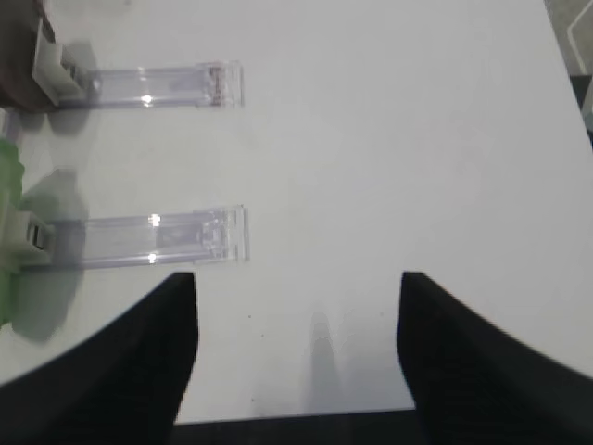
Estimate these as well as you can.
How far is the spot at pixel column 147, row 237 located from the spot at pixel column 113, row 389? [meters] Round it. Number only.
0.26

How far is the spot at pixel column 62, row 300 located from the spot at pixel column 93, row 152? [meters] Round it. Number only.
0.11

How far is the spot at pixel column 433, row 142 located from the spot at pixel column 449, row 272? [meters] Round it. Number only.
0.10

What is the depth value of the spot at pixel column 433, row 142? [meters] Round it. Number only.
0.35

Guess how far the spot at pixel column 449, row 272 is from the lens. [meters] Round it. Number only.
0.32

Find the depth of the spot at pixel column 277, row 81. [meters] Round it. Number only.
0.37

